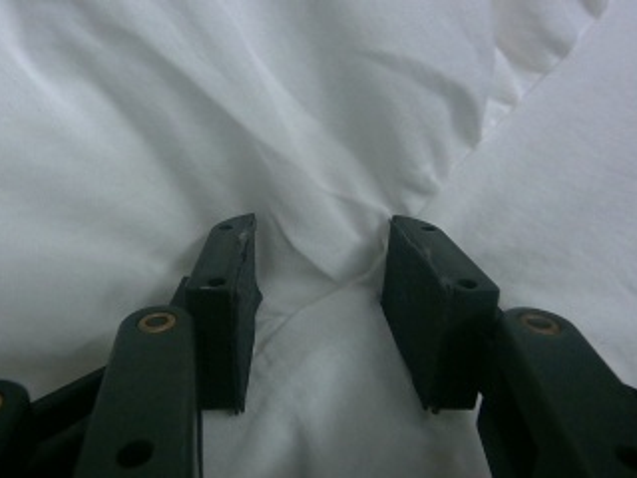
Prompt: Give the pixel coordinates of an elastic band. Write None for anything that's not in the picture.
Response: None

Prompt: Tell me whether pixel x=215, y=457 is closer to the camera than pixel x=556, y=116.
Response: yes

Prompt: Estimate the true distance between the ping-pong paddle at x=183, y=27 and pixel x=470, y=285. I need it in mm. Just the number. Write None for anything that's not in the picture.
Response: None

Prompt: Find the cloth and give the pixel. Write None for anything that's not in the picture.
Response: x=329, y=269

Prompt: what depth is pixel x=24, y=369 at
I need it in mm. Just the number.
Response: 87

